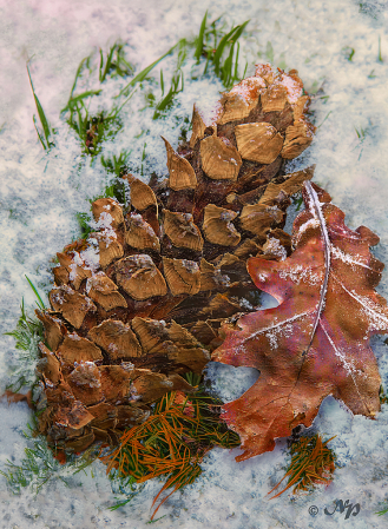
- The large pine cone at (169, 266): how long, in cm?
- 14.6 centimetres
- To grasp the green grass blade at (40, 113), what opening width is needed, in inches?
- 0.1 inches
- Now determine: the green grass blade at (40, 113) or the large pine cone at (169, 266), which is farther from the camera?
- The green grass blade
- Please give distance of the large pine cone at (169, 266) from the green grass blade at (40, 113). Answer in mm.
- 95 millimetres
